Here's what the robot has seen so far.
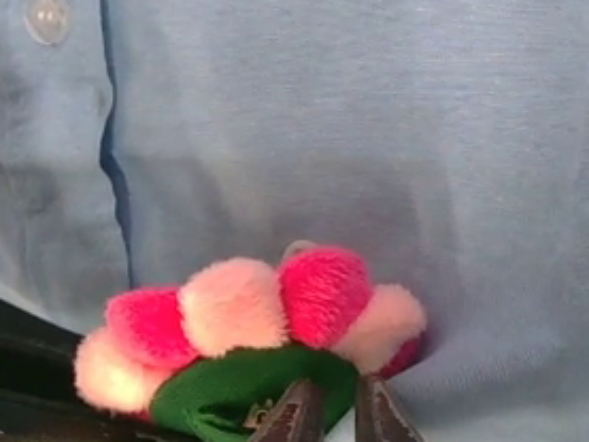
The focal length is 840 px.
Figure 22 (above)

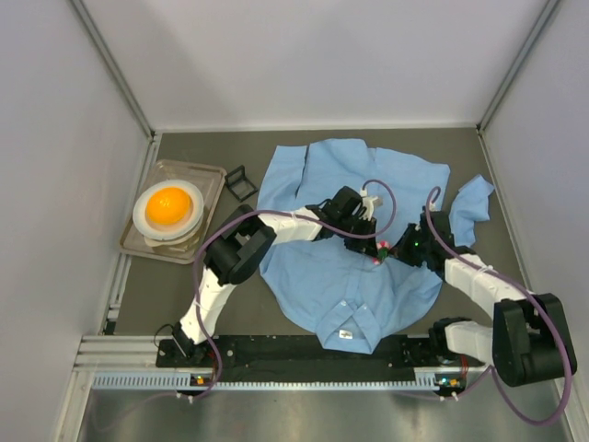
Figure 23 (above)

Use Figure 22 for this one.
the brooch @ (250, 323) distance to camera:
139 millimeters.
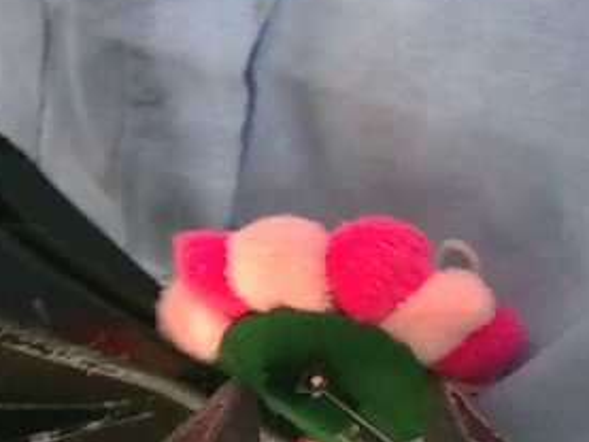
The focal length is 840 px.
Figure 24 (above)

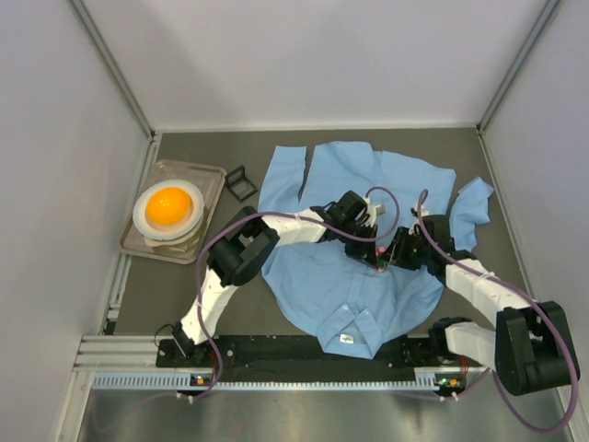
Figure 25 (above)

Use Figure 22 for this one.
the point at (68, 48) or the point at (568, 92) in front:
The point at (568, 92).
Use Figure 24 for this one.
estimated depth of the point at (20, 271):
130 millimeters.
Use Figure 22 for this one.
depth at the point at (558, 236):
136 millimeters.
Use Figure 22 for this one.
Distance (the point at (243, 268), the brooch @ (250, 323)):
9 millimeters.
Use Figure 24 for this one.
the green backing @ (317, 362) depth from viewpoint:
143 millimeters.
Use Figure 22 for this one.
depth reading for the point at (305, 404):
128 millimeters.
